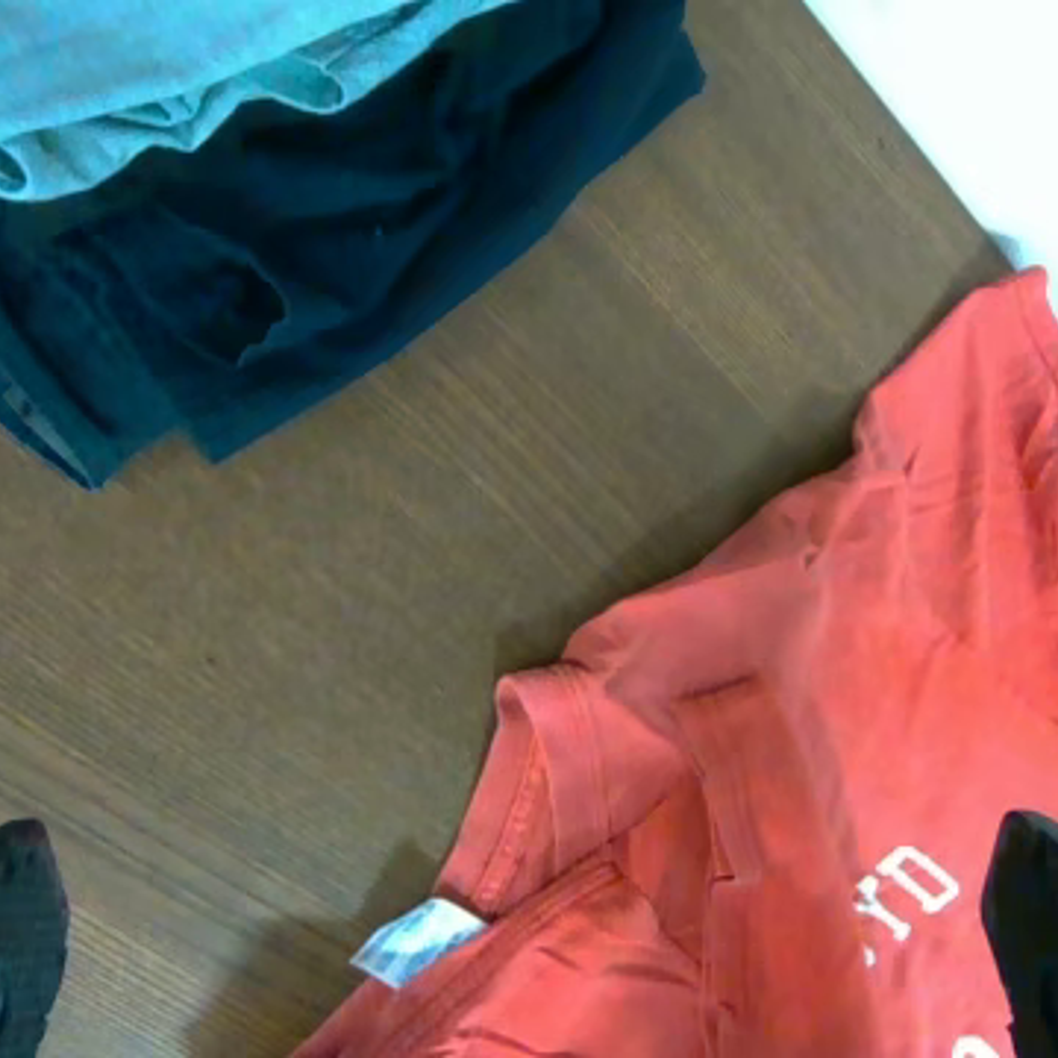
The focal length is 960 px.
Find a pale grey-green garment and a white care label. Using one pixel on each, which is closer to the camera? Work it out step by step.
Pale grey-green garment: pixel (16, 89), depth ≈ 22.1 cm
White care label: pixel (433, 927), depth ≈ 32.0 cm
Compare the depths: 22.1 < 32.0
Closer: pale grey-green garment
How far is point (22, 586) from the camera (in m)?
0.278
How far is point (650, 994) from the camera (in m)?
0.355
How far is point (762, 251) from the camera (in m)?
0.383
